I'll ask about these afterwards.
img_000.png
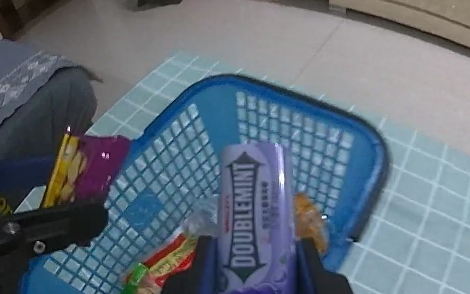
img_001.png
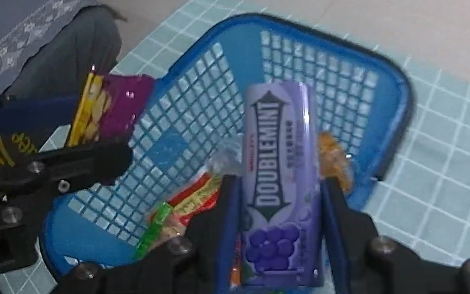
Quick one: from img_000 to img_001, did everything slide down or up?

Up.

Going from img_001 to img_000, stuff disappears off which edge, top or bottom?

Bottom.

